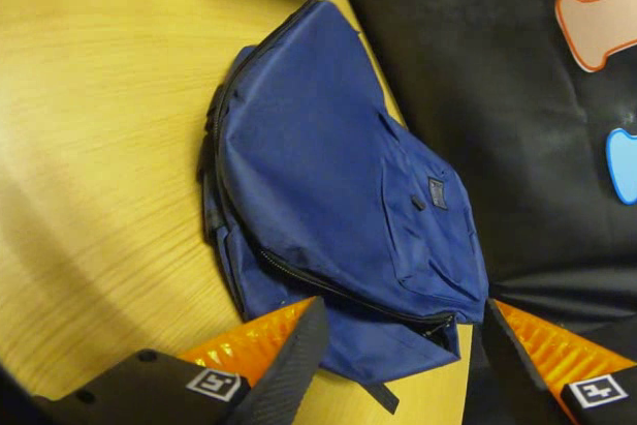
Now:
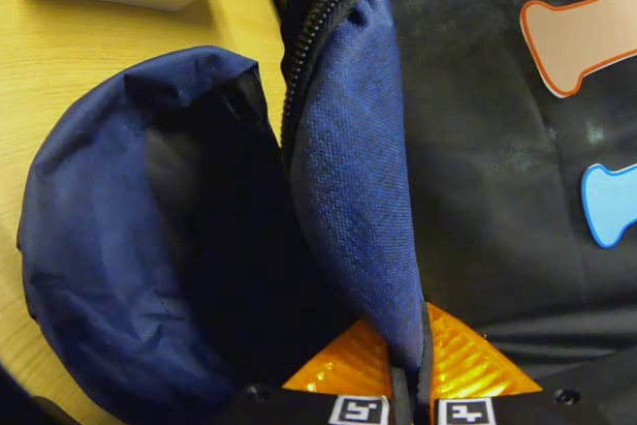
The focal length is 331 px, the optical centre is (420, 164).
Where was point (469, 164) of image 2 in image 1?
[514, 125]
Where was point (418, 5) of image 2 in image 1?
out of view
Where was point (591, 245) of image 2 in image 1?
[615, 201]
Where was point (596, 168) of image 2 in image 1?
[618, 131]
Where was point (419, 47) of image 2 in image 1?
[474, 29]
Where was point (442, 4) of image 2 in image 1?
out of view
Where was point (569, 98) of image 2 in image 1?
[596, 73]
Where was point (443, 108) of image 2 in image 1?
[493, 78]
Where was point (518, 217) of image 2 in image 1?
[554, 172]
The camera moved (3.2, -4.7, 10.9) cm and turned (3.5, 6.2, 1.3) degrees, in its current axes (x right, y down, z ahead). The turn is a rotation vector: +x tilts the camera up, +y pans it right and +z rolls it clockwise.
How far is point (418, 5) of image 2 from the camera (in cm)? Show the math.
In image 1: out of view, so can't triangulate
Depth by eye ≈ 43.7 cm
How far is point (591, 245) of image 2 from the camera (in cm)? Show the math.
In image 1: (615, 201)
Lens distortion: too large to triangulate
Depth by eye ≈ 51.3 cm
